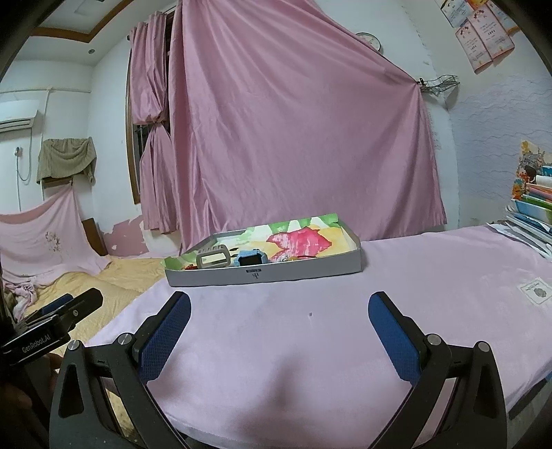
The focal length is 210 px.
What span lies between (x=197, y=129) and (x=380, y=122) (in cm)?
105.8

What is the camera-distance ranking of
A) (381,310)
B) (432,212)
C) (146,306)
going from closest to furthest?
(381,310) → (146,306) → (432,212)

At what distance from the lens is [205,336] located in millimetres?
213

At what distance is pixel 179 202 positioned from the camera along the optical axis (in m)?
1.165

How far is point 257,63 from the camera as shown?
1.018m

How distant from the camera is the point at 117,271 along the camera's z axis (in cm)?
145.7

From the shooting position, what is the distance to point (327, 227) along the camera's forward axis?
506 millimetres

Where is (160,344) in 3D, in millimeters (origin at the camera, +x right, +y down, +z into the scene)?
(-51, 49, 73)

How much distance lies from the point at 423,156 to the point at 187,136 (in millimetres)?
1426

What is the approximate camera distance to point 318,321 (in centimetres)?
21.5

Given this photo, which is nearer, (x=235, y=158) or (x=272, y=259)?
(x=272, y=259)

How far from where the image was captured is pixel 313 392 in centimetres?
12.7

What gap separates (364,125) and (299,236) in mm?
876

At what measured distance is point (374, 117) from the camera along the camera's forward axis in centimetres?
95.9

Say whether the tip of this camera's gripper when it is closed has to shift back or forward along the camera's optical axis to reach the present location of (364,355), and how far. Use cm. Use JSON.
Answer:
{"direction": "forward", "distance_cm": 2.3}

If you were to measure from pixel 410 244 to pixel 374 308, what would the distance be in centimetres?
32.9

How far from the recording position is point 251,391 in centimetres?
13.6

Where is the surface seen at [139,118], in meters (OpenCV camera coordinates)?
(-1.127, -0.926, 1.268)

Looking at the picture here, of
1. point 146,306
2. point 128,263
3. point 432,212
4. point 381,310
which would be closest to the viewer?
point 381,310

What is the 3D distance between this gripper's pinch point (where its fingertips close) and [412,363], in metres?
0.089

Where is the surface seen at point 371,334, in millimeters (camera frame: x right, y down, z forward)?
(91, 99, 175)

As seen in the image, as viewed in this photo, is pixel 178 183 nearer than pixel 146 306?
No

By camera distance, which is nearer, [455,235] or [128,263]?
[455,235]

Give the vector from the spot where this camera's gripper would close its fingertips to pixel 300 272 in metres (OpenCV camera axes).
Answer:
(0.032, 0.022, 0.178)

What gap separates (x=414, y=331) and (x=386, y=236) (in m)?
1.118

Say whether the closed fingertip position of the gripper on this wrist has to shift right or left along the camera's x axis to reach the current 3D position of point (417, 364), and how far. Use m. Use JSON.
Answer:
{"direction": "right", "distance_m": 0.050}

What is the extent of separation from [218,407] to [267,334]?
9.9cm
